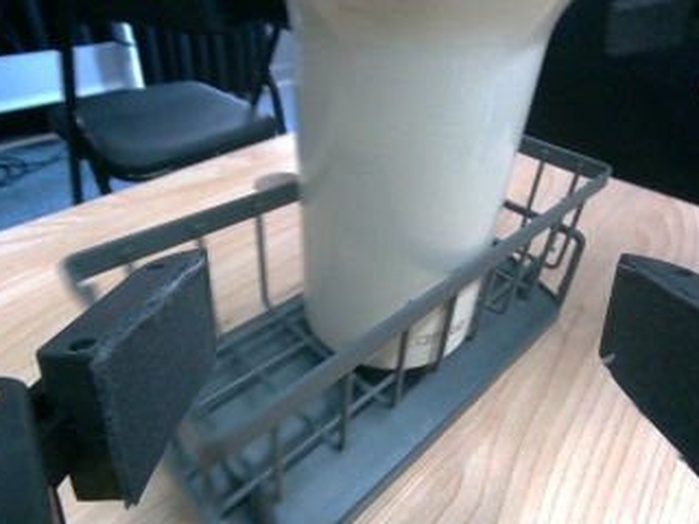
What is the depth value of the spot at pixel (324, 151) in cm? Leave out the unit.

15.7

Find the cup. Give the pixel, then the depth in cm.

(416, 164), 14.5 cm

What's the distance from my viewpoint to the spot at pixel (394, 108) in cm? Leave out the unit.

13.7

